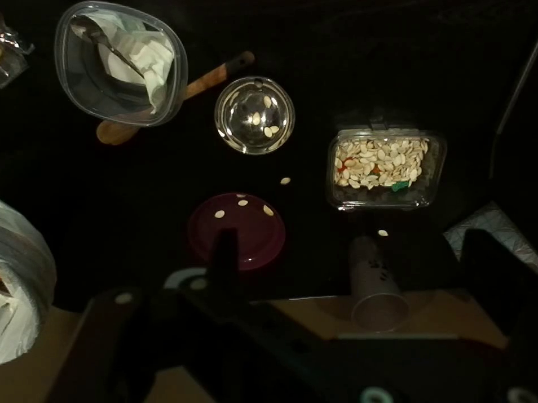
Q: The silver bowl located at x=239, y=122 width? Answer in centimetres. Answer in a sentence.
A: Side to side, the width of the silver bowl located at x=239, y=122 is about 12.2cm.
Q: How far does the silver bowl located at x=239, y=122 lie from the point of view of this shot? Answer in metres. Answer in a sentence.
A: The distance between the lens and the silver bowl located at x=239, y=122 is 0.644m.
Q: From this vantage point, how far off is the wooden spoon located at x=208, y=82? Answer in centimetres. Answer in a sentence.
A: Looking through the camera, the wooden spoon located at x=208, y=82 is about 64.4cm away.
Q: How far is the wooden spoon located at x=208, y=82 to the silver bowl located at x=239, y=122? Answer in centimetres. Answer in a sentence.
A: The wooden spoon located at x=208, y=82 and the silver bowl located at x=239, y=122 sit about 7.9cm from each other.
